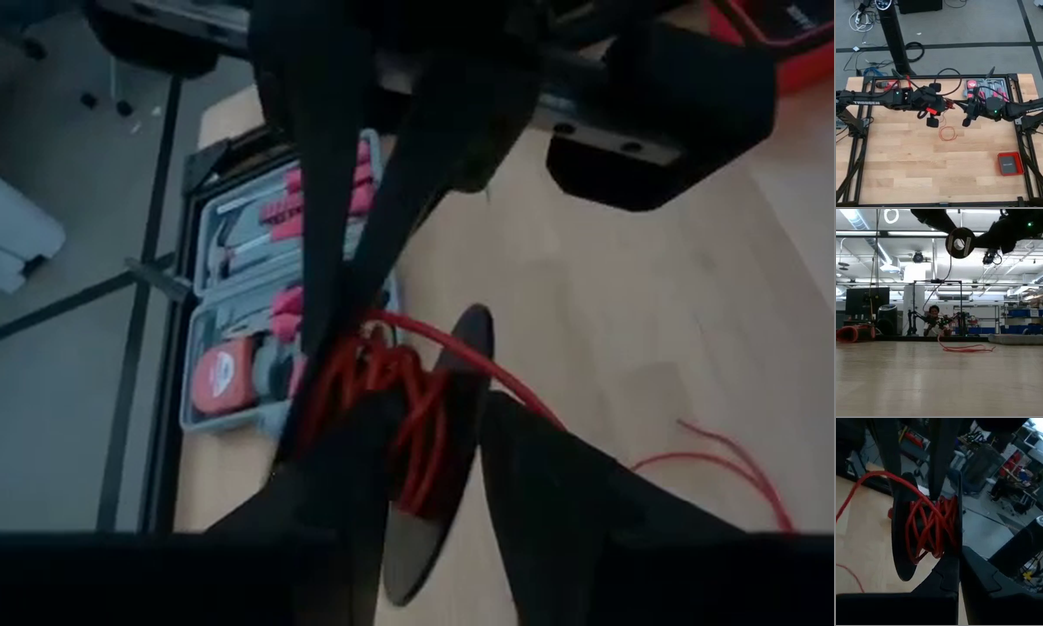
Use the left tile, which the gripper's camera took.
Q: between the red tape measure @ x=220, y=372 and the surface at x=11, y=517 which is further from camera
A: the surface at x=11, y=517
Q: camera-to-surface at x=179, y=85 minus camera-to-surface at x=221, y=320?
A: 200 cm
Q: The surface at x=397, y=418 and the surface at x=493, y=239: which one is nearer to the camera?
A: the surface at x=397, y=418
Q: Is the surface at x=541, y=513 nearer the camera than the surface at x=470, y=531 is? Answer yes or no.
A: yes
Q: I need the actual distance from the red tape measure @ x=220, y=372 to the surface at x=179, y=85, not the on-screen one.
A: 248 cm
